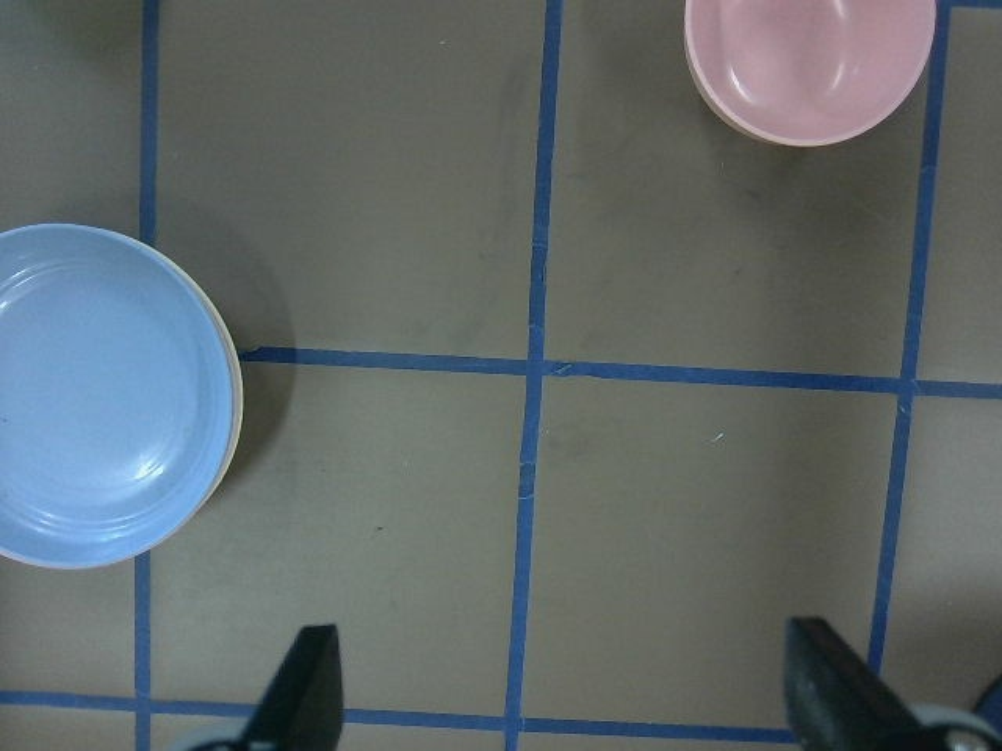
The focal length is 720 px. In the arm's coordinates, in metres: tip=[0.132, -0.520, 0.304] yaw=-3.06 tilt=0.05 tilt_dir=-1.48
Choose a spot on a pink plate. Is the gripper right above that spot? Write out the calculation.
Pink plate: pixel (791, 71)
Going straight down, the gripper lands at: (525, 446)
Error right in the picture ≈ 0.165 m
Error up in the picture ≈ 0.229 m
Picture right, in the arm's axes = (cos(yaw), sin(yaw)) = (cos(-3.06), sin(-3.06)) = (-0.997, -0.082)
Picture up, in the arm's axes = (-sin(yaw), cos(yaw)) = (0.082, -0.997)
Move = error right · picture right + error up · picture up = 0.165 · (-0.997, -0.082) + 0.229 · (0.082, -0.997) = (-0.146, -0.242) m
New position = tip + move = (0.132, -0.520) + (-0.146, -0.242) = (-0.014, -0.762) m
Distance to move = √((-0.146)² + (-0.242)²) = 0.283 m
Lined up (within 0.02 m)? 0.283 ≥ 0.02, so no
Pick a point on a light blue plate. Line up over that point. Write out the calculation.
Light blue plate: pixel (122, 398)
Going straight down, the gripper lands at: (525, 446)
Error right in the picture ≈ -0.254 m
Error up in the picture ≈ 0.037 m
Picture right, in the arm's axes = (cos(yaw), sin(yaw)) = (cos(-3.06), sin(-3.06)) = (-0.997, -0.082)
Picture up, in the arm's axes = (-sin(yaw), cos(yaw)) = (0.082, -0.997)
Move = error right · picture right + error up · picture up = -0.254 · (-0.997, -0.082) + 0.037 · (0.082, -0.997) = (0.256, -0.016) m
New position = tip + move = (0.132, -0.520) + (0.256, -0.016) = (0.388, -0.536) m
Distance to move = √(0.256² + (-0.016)²) = 0.256 m
Lined up before the move (within 0.02 m)? 0.256 ≥ 0.02, so no
